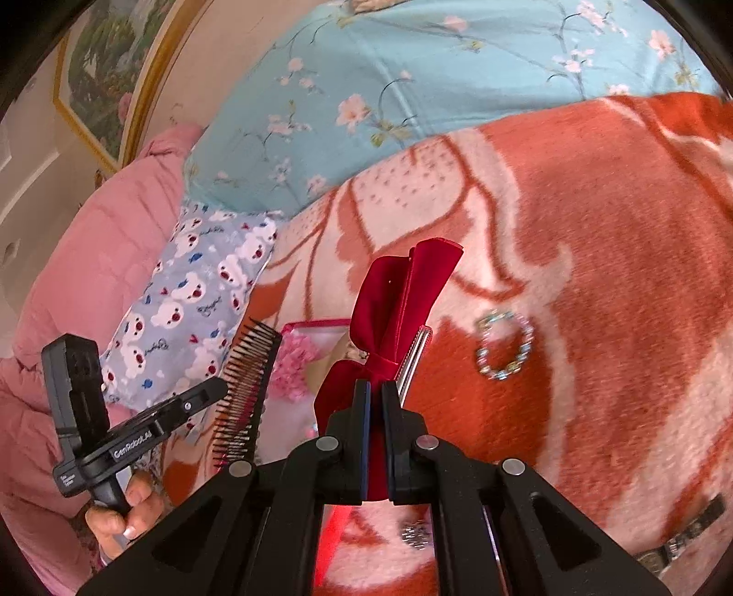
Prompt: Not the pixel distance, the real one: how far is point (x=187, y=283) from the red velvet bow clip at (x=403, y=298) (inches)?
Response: ~21 in

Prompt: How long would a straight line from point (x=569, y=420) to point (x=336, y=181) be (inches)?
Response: ~20 in

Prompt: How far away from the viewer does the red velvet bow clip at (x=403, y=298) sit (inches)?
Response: ~5 in

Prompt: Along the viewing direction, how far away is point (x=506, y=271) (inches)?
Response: ~11 in

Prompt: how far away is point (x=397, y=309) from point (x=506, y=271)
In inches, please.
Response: ~8 in

